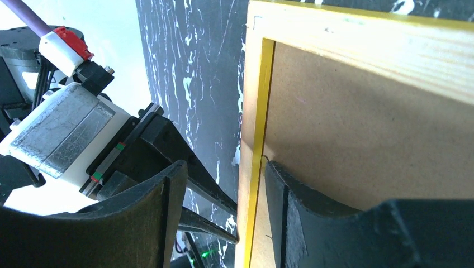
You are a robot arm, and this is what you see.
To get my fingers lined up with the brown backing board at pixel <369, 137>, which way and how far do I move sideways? right: 6 cm
